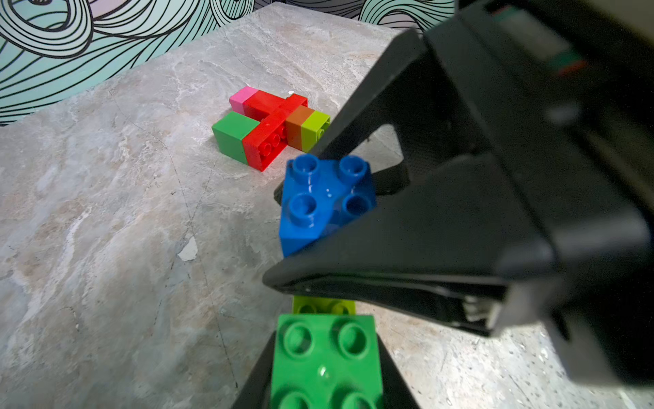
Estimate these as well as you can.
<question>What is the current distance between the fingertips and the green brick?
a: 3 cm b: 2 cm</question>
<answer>a</answer>
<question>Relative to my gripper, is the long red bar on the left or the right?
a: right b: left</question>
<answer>b</answer>
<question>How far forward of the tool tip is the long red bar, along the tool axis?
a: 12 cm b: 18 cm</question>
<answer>b</answer>
